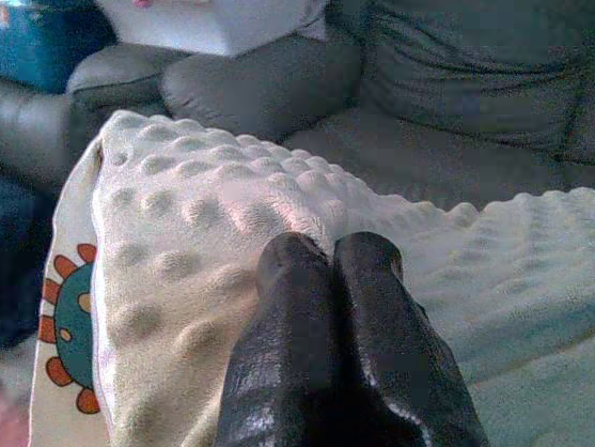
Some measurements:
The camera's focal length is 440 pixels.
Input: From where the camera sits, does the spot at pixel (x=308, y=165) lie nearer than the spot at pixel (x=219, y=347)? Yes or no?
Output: No.
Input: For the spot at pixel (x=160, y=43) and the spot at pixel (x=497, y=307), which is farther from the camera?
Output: spot at pixel (x=160, y=43)
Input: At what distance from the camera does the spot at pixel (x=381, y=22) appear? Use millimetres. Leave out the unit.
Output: 1077
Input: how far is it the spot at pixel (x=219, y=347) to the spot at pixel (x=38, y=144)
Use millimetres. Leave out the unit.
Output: 1095
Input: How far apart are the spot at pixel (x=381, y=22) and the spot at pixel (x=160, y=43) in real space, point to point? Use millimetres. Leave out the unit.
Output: 531
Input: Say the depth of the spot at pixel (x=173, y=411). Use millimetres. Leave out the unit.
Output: 82
